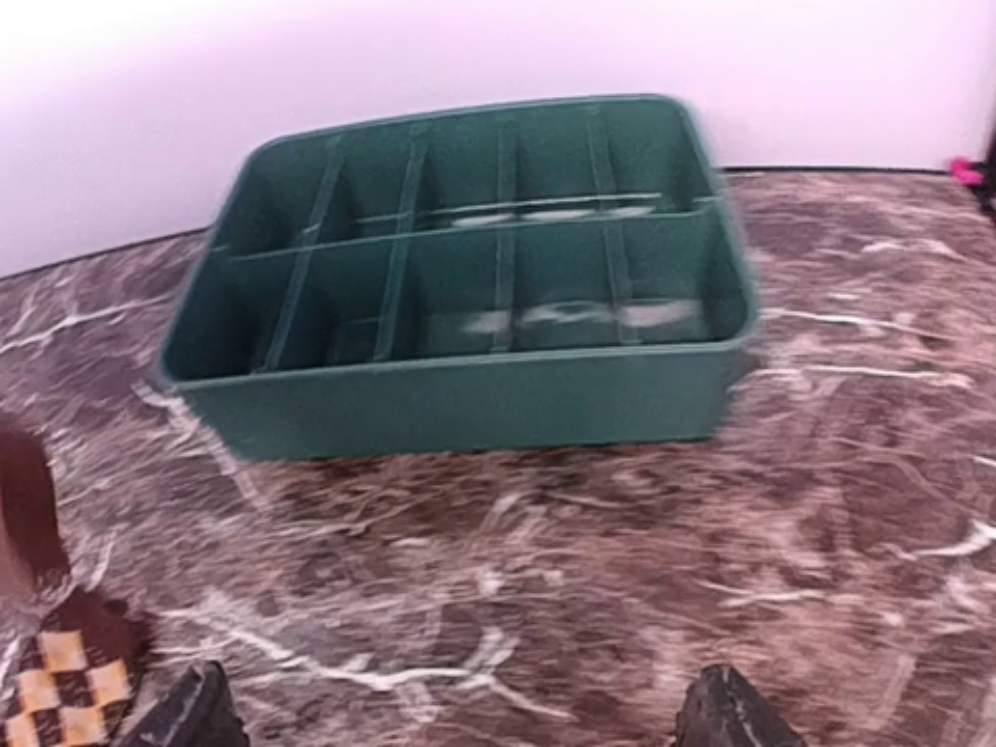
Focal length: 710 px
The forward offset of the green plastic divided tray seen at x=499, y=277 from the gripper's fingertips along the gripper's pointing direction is 33 centimeters.
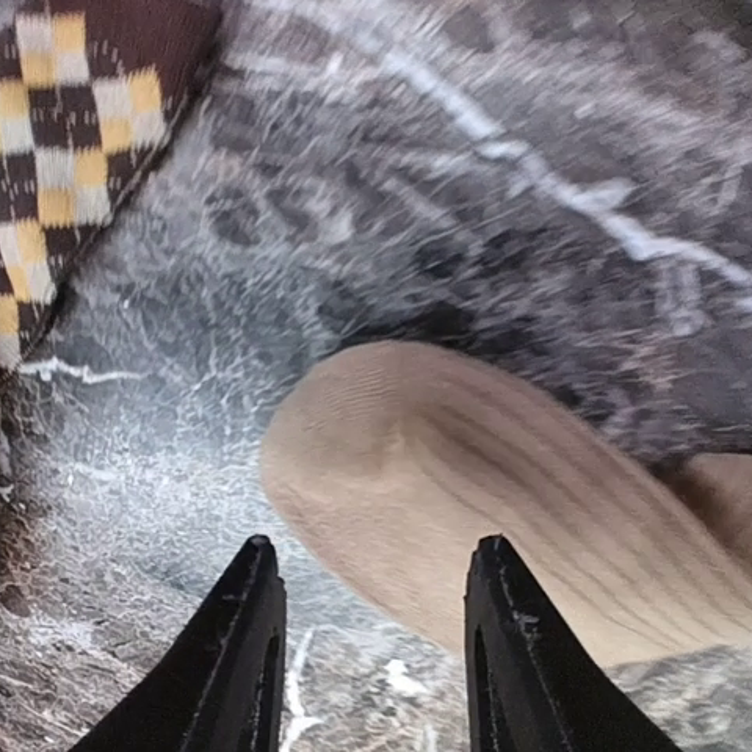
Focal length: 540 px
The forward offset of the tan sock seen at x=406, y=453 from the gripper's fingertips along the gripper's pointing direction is 5 centimeters.
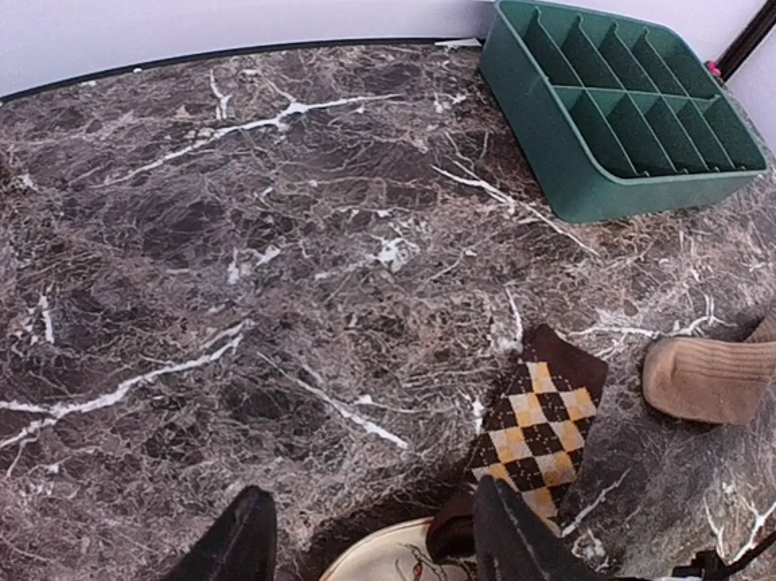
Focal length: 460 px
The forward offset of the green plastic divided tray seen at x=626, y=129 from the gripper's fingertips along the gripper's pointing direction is 36 centimeters.
